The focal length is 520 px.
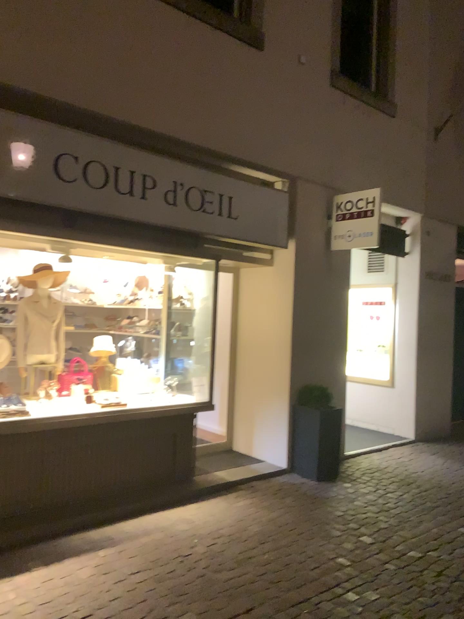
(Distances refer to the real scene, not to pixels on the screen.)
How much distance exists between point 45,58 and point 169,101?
1.06m

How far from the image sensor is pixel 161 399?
457 cm

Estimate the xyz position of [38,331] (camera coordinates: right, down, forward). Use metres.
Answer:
(-1.67, 0.25, 4.48)

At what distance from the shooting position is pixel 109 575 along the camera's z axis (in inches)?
126

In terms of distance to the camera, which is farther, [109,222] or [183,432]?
[183,432]

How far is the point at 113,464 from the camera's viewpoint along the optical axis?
14.6 feet

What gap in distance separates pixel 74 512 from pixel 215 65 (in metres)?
3.95

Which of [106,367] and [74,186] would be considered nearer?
[74,186]

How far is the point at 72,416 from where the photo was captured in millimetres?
3912

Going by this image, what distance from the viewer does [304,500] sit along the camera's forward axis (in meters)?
4.53

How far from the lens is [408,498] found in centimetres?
470

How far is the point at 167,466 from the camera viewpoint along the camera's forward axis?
480 centimetres

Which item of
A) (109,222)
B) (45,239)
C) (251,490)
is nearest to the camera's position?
(45,239)

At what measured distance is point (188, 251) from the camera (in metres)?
4.74

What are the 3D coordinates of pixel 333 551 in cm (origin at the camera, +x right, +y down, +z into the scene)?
(72, 175, 365)

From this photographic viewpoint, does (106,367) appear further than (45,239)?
Yes

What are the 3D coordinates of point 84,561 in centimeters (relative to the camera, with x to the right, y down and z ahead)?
(-95, 167, 335)

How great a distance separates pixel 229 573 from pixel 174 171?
3144 millimetres

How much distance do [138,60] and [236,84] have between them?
1041 mm

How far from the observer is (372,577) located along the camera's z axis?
130 inches

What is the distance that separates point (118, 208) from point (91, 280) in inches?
40.8

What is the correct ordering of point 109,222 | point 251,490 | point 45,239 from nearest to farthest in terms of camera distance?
1. point 45,239
2. point 109,222
3. point 251,490

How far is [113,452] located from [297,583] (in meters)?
1.91
